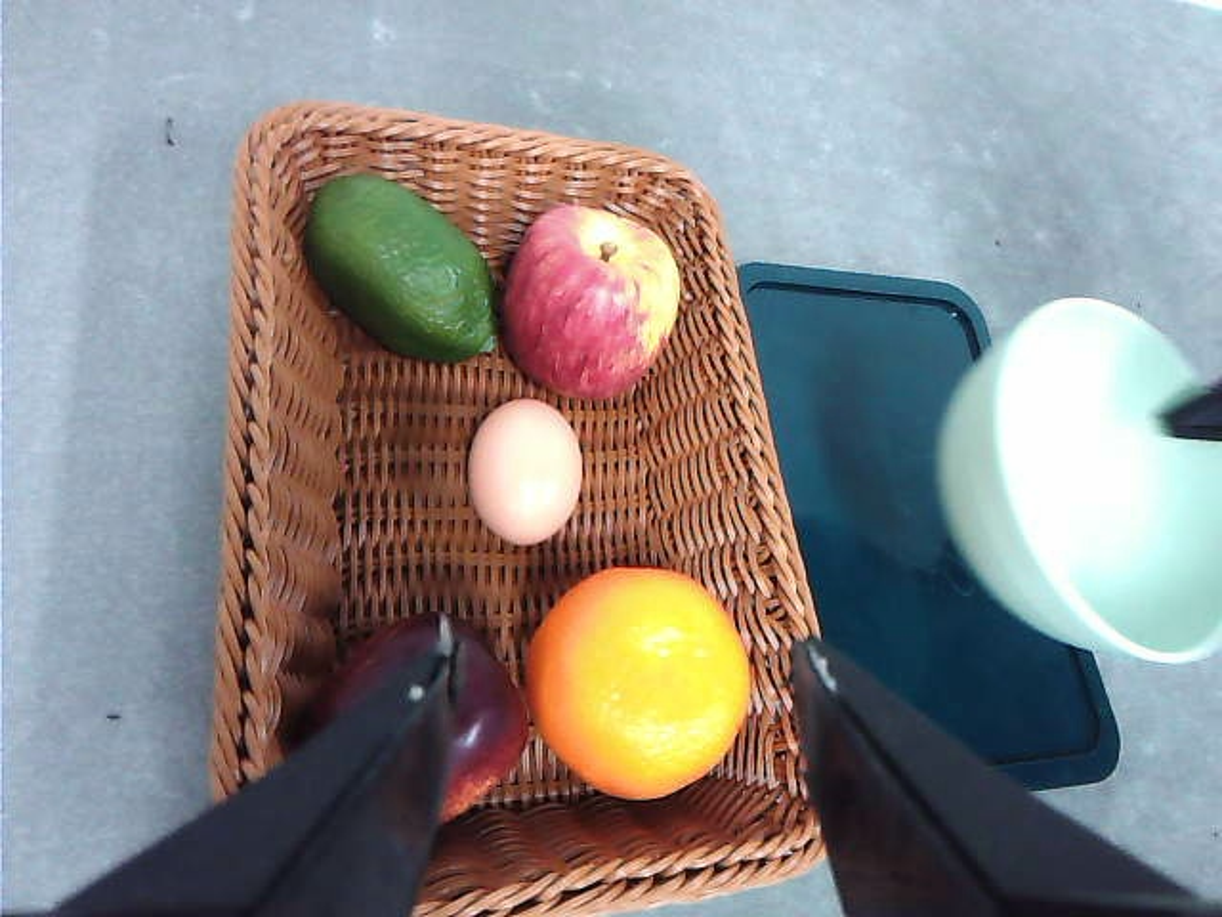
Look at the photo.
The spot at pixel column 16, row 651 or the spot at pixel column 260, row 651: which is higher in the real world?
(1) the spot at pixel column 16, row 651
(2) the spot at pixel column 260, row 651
2
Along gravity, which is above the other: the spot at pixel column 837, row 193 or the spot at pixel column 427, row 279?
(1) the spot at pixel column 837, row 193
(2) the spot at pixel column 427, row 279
2
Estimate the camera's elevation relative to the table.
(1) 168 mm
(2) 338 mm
2
